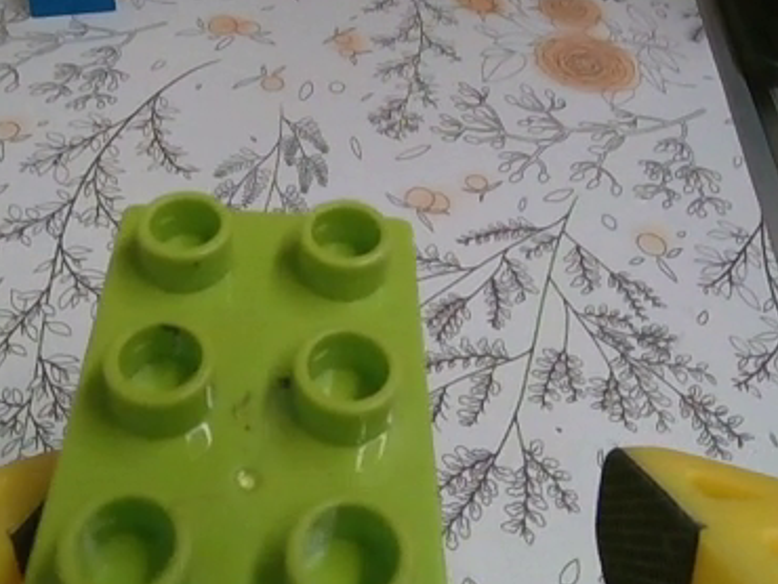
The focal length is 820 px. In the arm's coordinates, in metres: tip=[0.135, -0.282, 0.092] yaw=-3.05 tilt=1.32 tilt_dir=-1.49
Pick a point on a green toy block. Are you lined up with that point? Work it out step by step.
Green toy block: pixel (240, 524)
Going straight down, the gripper lands at: (355, 487)
Gap right in the picture ≈ -0.011 m
Gap up in the picture ≈ -0.018 m
Picture right, in the arm's axes = (cos(yaw), sin(yaw)) = (cos(-3.05), sin(-3.05)) = (-0.996, -0.091)
Picture up, in the arm's axes = (-sin(yaw), cos(yaw)) = (0.091, -0.996)
Move = gap right × picture right + gap up × picture up = -0.011 × (-0.996, -0.091) + (-0.018) × (0.091, -0.996) = (0.009, 0.019) m
Target = tip + move = (0.135, -0.282) + (0.009, 0.019) = (0.144, -0.263) m
Distance to move = √(0.009² + 0.019²) = 0.021 m
Lined up (within 0.02 m)? 0.021 ≥ 0.02, so no
